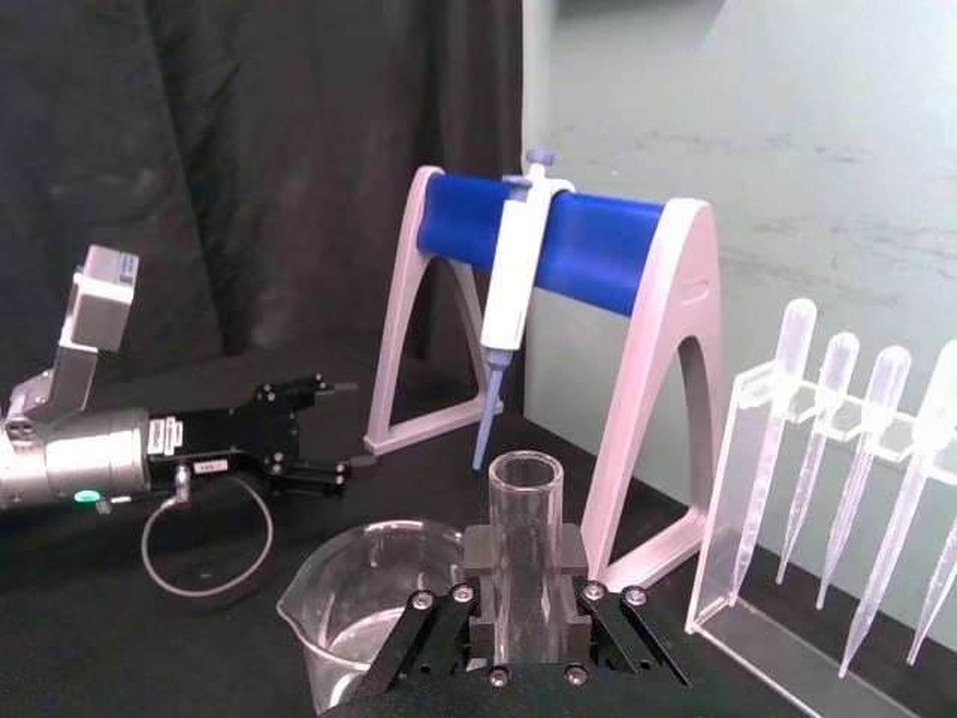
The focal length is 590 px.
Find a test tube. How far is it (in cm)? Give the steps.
Pixel: (524, 477)
Edge pixels: (492, 556), (558, 556)
Size in the image = 558 − 492 = 66 px
True size ≈ 1.6 cm
Depth = focal length × true size / size in the image = 590 × 1.6 / 66 = 14.3 cm
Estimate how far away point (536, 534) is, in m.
0.139
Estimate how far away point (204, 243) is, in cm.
75.4
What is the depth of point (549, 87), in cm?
87.8
